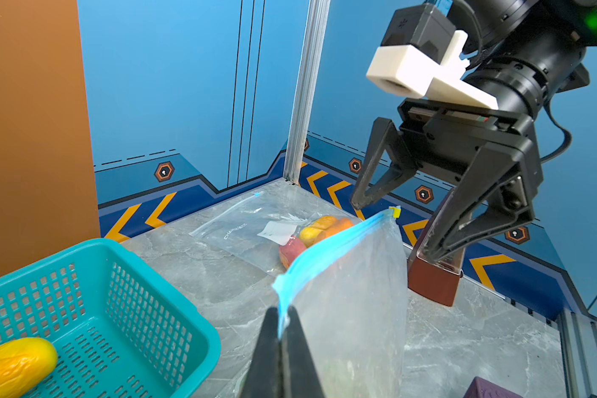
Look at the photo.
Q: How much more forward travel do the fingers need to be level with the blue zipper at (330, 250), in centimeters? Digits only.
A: 3
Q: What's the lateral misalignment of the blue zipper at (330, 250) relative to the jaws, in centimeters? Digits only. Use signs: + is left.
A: -2
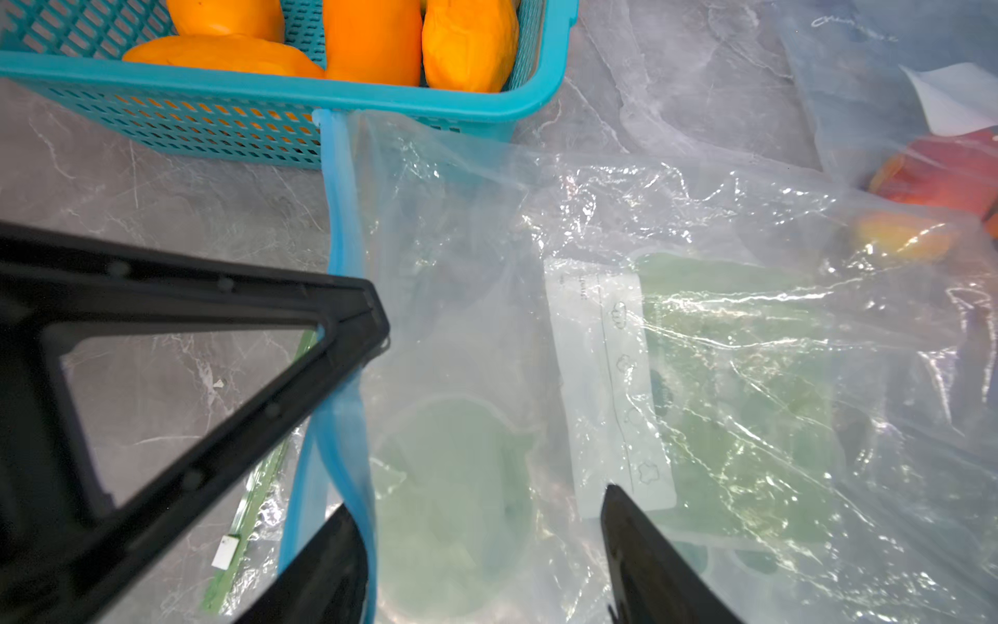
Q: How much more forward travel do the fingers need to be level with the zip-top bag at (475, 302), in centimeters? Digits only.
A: 15
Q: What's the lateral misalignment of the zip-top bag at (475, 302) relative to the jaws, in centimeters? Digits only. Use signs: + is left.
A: 1
